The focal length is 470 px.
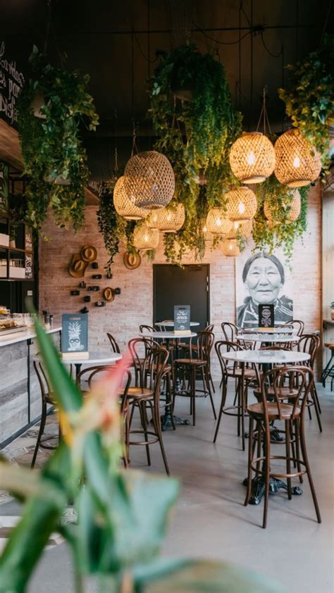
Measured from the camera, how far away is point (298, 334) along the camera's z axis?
23.7 ft

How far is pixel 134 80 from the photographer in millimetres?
5293

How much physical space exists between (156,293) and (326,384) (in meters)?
3.57

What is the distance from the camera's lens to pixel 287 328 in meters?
6.89

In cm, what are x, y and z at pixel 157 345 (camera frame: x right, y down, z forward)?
(-11, 56, 541)

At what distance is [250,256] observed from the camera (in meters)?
8.97

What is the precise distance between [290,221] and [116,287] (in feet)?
15.2

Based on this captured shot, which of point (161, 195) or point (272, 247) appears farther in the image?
point (272, 247)

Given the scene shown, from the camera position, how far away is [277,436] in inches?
196

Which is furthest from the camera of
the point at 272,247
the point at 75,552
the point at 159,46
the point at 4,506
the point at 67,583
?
the point at 272,247

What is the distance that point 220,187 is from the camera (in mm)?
4703

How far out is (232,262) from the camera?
29.7 ft

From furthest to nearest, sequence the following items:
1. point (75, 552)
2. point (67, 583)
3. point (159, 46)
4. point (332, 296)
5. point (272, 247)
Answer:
point (332, 296)
point (272, 247)
point (159, 46)
point (67, 583)
point (75, 552)

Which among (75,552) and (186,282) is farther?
(186,282)

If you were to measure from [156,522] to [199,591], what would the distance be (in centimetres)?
5

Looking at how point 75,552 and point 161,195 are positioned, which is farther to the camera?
point 161,195

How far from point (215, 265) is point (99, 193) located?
264cm

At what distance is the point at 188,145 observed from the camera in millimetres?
3471

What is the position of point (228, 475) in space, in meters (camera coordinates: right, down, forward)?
(0.52, 1.50, 3.98)

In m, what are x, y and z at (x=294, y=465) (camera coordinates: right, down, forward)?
(1.11, 1.46, 4.10)

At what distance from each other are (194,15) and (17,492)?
15.1 ft

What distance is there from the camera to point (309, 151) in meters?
3.38

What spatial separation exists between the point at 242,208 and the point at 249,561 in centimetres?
331
